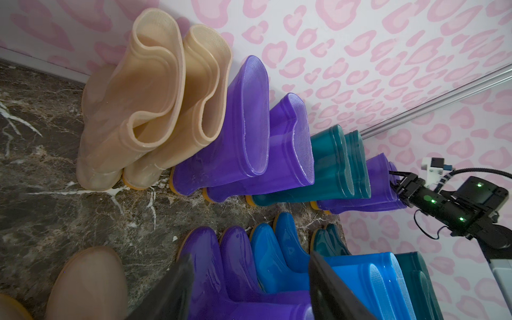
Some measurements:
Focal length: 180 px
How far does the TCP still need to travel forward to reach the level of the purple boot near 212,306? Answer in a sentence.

The approach depth from the fingertips to the purple boot near 212,306 is about 9.6 cm.

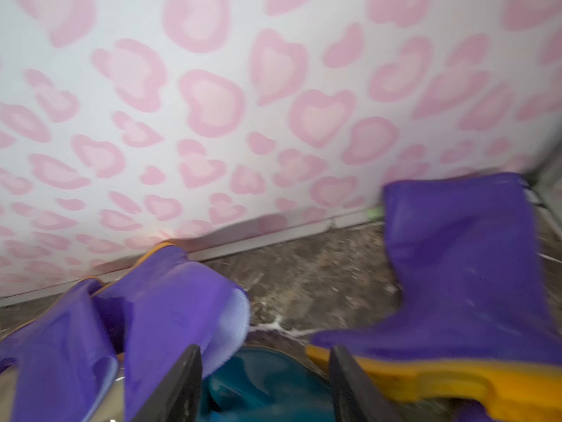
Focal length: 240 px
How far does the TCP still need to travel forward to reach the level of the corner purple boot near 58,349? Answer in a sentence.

The approach depth from the fingertips to the corner purple boot near 58,349 is about 17.7 cm.

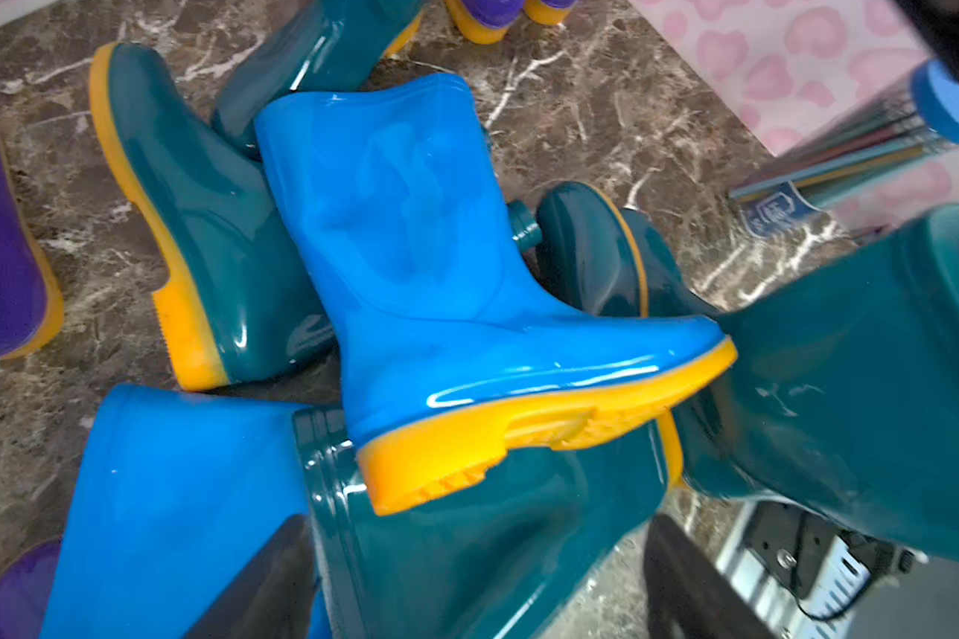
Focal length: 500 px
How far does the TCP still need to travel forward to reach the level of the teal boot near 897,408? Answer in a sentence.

The approach depth from the fingertips to the teal boot near 897,408 is about 12.0 cm.

